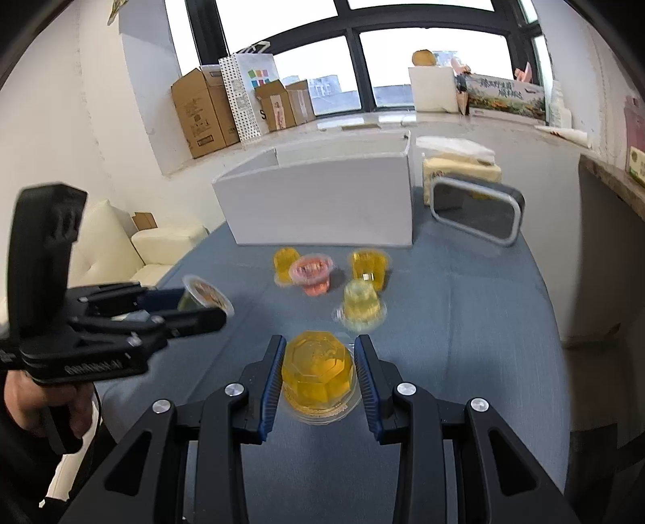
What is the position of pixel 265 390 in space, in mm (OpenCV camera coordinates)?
(-19, 40, 80)

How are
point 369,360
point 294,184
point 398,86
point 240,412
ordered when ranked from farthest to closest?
point 398,86
point 294,184
point 369,360
point 240,412

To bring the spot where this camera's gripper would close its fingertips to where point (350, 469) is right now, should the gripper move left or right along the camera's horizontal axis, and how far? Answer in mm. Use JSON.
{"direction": "right", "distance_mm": 21}

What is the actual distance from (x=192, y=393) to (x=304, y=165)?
0.907ft

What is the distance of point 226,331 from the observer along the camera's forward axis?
255 millimetres

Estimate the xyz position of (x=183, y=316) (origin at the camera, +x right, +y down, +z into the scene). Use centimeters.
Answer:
(-8.4, 2.3, 13.8)

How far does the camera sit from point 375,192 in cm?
26.8

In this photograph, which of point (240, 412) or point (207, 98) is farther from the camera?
point (207, 98)

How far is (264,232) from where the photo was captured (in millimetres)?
368

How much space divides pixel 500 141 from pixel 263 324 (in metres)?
0.579

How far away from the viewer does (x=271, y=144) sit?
0.590 metres

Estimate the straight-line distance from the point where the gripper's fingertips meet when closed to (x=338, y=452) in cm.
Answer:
8.5

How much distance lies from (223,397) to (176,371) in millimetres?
200

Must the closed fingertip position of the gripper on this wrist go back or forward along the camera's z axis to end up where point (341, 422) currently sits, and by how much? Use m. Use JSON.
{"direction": "forward", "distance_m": 0.029}

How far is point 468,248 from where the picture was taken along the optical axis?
0.890 feet

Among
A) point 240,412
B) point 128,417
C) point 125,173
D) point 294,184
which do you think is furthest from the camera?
point 125,173

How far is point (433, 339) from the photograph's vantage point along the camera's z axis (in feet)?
0.632

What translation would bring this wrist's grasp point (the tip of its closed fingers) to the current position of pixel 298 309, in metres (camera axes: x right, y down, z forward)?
(-0.022, -0.004, 0.129)

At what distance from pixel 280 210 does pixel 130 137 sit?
3.340ft

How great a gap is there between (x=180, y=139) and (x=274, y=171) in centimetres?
91.9

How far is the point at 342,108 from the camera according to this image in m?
0.935

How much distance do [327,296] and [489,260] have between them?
200 mm

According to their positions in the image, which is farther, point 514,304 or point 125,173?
point 125,173

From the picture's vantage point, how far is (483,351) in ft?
0.551

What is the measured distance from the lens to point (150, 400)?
19.3 centimetres

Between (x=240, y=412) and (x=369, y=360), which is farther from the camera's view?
(x=369, y=360)

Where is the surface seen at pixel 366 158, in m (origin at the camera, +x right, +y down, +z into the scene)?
(0.052, -0.131, 0.243)
